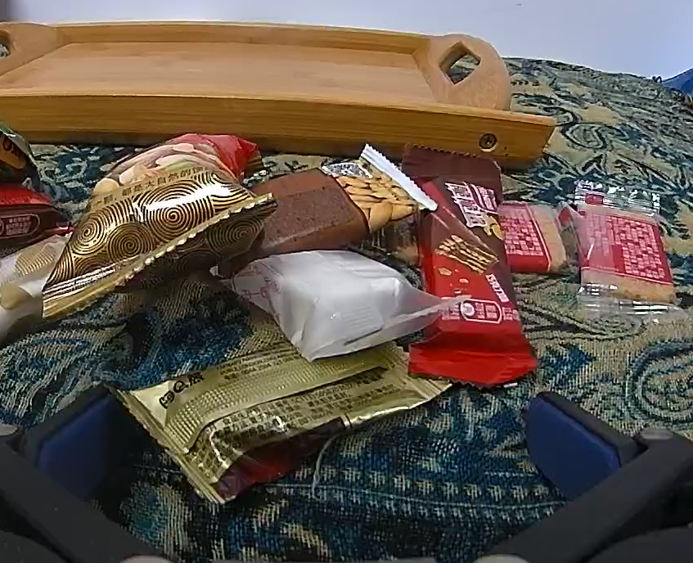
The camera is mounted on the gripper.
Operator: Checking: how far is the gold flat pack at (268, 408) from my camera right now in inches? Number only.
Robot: 5.5
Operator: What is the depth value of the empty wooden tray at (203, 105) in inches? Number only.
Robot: 10.3
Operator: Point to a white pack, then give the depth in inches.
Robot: (334, 302), 5.8 in
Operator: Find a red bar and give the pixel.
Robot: (465, 269)
